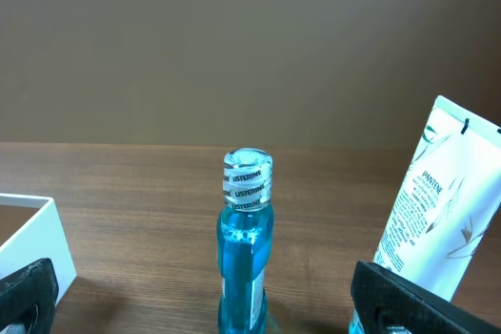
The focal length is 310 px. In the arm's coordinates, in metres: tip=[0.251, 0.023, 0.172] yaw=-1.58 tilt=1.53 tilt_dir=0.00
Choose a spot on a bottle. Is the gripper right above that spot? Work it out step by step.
Bottle: at (246, 258)
Spot straight below the gripper: below the picture
Offset right in the picture ≈ 0.019 m
Offset up in the picture ≈ 0.077 m
Picture right, in the arm's axes = (cos(yaw), sin(yaw)) = (cos(-1.58), sin(-1.58)) = (-0.009, -1.000)
Picture up, in the arm's axes = (-sin(yaw), cos(yaw)) = (1.000, -0.009)
Move = offset right × picture right + offset up × picture up = 0.019 × (-0.009, -1.000) + 0.077 × (1.000, -0.009) = (0.077, -0.020) m
Goal = tip + move = (0.251, 0.023) + (0.077, -0.020) = (0.328, 0.003) m
Distance to move = √(0.077² + (-0.020)²) = 0.080 m
Lined up (within 0.02 m)? 0.080 ≥ 0.02, so no
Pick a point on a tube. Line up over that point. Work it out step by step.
Tube: at (444, 205)
Spot straight below the gripper: below the picture
Offset right in the picture ≈ 0.120 m
Offset up in the picture ≈ 0.065 m
Picture right, in the arm's axes = (cos(yaw), sin(yaw)) = (cos(-1.58), sin(-1.58)) = (-0.009, -1.000)
Picture up, in the arm's axes = (-sin(yaw), cos(yaw)) = (1.000, -0.009)
Move = offset right × picture right + offset up × picture up = 0.120 × (-0.009, -1.000) + 0.065 × (1.000, -0.009) = (0.064, -0.121) m
Goal = tip + move = (0.251, 0.023) + (0.064, -0.121) = (0.315, -0.098) m
Distance to move = √(0.064² + (-0.121)²) = 0.137 m
Lined up already (within 0.02 m)? 0.137 ≥ 0.02, so no
